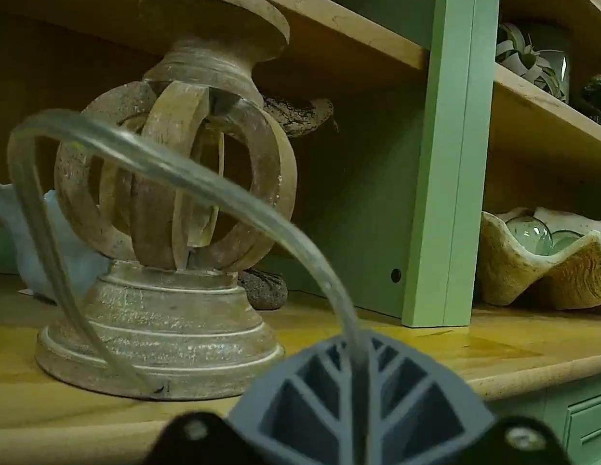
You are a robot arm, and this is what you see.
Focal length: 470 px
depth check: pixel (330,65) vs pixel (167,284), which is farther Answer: pixel (330,65)
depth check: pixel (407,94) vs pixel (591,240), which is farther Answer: pixel (591,240)
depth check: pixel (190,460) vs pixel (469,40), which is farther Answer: pixel (469,40)
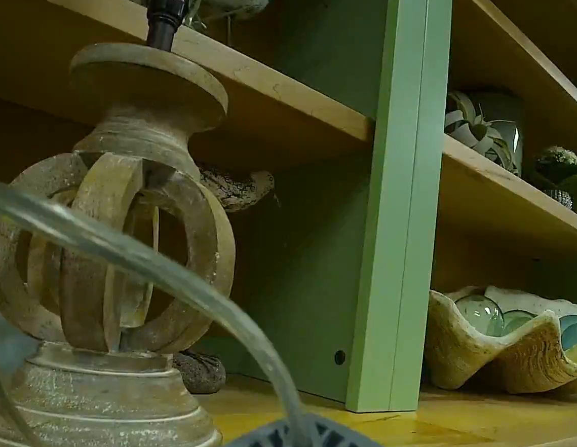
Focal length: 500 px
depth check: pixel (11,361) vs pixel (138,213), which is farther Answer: pixel (11,361)
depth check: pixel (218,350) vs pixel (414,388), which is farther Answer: pixel (218,350)
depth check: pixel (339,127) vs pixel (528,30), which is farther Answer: pixel (528,30)
